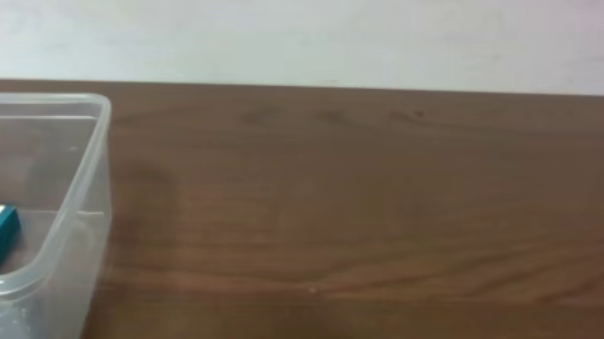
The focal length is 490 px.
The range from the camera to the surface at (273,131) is 52 cm.
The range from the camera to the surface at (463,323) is 32 cm.
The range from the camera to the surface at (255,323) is 30 cm.
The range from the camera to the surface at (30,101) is 32 cm.
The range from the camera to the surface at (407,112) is 58 cm.
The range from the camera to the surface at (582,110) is 62 cm.
